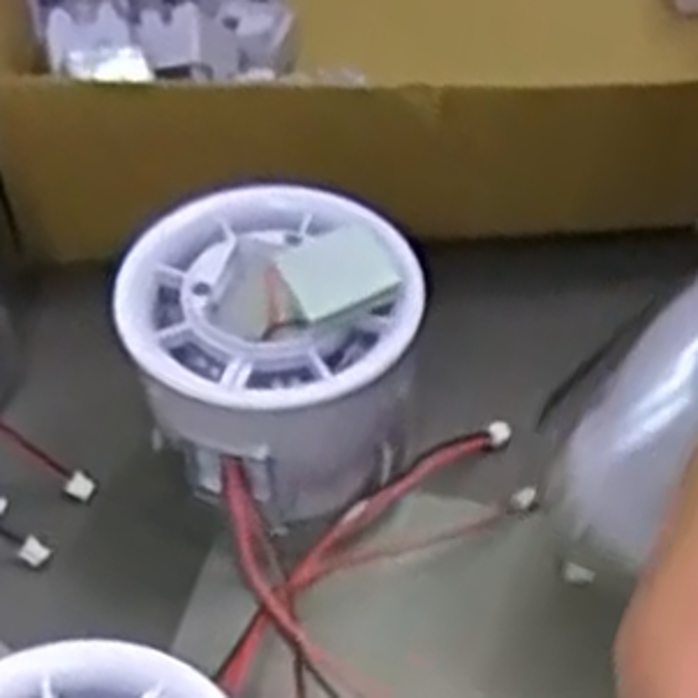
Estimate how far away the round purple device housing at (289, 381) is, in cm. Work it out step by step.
Edges: (273, 184), (273, 530)
Physical size ≈ 7.1 cm
Apparent size = 530 - 184 = 346 px
Focal length ≈ 1630 px
Distance = focal length · physical size / apparent size = 1630 · 7.1 / 346 = 33.4 cm
